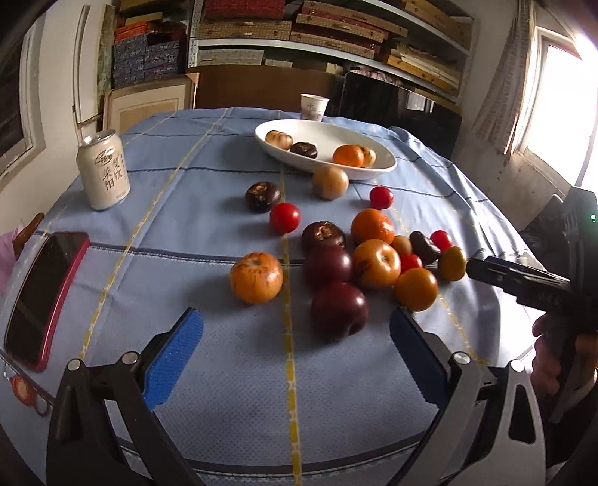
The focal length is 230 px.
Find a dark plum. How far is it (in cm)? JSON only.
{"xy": [338, 310], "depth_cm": 13.8}
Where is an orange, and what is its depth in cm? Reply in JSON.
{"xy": [348, 155], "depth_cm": 31.4}
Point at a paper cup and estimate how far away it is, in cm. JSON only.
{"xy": [314, 107], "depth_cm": 49.9}
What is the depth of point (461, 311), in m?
0.18
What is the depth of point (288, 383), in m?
0.12
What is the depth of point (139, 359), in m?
0.06
